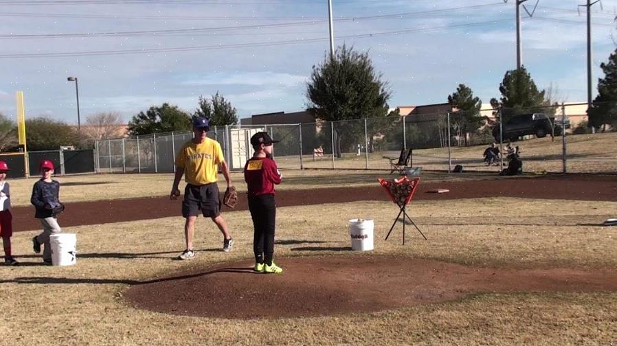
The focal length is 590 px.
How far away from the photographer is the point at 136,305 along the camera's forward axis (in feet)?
19.0

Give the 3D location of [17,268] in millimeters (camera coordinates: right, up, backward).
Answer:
(-3899, -1275, -7863)

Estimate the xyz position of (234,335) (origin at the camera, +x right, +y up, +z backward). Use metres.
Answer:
(-0.60, -1.33, -4.80)

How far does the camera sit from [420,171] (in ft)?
67.4

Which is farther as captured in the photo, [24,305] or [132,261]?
[132,261]

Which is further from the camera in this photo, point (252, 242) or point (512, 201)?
point (512, 201)

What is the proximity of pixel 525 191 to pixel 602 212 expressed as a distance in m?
4.50

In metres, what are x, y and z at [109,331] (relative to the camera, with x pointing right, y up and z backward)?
(-1.69, -1.35, -5.00)

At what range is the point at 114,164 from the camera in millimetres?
44812

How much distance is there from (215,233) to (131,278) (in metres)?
3.21

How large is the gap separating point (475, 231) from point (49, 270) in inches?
250

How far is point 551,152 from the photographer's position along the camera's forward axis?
1202 inches

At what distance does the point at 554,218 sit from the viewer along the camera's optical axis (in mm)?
10688

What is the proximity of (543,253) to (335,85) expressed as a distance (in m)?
36.1

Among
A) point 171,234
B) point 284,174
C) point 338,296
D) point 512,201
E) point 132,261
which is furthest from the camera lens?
point 284,174

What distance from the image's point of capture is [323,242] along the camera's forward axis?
895cm

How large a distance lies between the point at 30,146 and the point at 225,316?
211ft

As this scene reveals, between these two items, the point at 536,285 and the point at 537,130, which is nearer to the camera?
the point at 536,285

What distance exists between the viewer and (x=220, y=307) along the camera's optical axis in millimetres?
5602

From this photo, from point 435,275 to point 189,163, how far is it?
3553 mm

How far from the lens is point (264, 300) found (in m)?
5.77

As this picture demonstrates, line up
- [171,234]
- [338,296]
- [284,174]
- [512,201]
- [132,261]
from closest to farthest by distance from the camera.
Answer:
[338,296] → [132,261] → [171,234] → [512,201] → [284,174]

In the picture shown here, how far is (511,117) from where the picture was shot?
1252 inches
